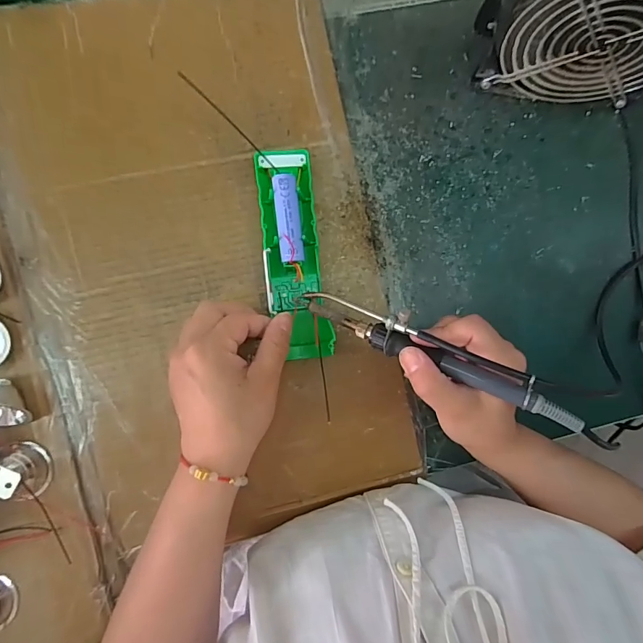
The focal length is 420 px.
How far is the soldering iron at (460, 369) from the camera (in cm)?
27.9
